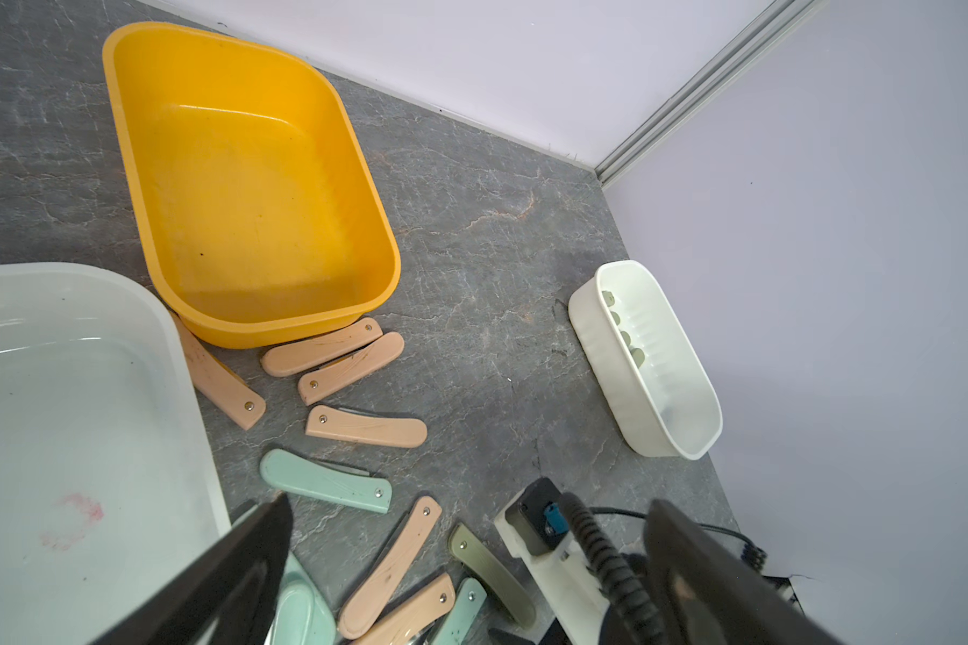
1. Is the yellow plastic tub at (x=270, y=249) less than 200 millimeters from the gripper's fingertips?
no
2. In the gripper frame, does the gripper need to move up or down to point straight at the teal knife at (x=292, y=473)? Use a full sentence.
For pointing at the teal knife at (x=292, y=473), the required vertical shift in the gripper frame is down.
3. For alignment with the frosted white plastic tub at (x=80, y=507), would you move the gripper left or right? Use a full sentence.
The frosted white plastic tub at (x=80, y=507) lies to the gripper's left.
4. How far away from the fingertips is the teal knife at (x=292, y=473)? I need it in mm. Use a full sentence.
Measured at the fingertips, my distance to the teal knife at (x=292, y=473) is 204 millimeters.
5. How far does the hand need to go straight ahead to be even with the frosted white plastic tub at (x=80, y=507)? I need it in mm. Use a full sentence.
The forward offset of the frosted white plastic tub at (x=80, y=507) from the gripper's fingertips along the gripper's pointing direction is 74 millimeters.
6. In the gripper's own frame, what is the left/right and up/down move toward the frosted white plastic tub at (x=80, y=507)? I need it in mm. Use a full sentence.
The alignment correction needed for the frosted white plastic tub at (x=80, y=507) in the gripper's own frame is 211 millimeters to the left and 92 millimeters down.
